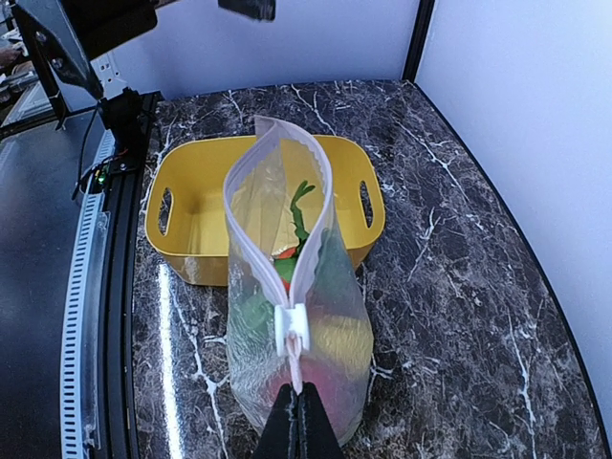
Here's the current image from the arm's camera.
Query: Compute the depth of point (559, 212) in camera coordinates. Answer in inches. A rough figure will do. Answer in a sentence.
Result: Relative to the camera, point (559, 212) sits at a depth of 18 in.
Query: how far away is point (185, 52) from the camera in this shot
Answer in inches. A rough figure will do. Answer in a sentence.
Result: The estimated depth of point (185, 52) from the camera is 28 in.
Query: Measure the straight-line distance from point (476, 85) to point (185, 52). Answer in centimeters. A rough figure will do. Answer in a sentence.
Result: The 3D distance between point (476, 85) and point (185, 52) comes to 71 cm.
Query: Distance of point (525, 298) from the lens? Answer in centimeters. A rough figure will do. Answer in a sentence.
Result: Measured from the camera, point (525, 298) is 47 cm away.
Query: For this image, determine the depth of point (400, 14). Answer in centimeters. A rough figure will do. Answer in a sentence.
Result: Point (400, 14) sits 73 cm from the camera.
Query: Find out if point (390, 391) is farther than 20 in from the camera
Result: no
